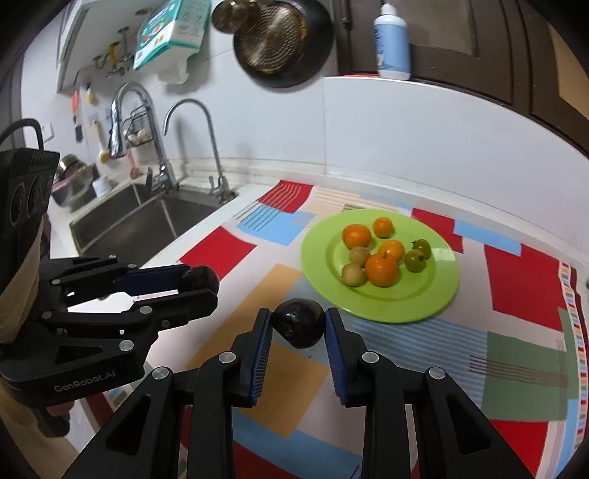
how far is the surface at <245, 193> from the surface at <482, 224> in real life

Looks like 0.511 meters.

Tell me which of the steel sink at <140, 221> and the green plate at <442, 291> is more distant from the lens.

Looks like the steel sink.

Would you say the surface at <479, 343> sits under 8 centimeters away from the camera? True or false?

False.

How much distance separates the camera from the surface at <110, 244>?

It's roughly 0.502 meters from the lens.

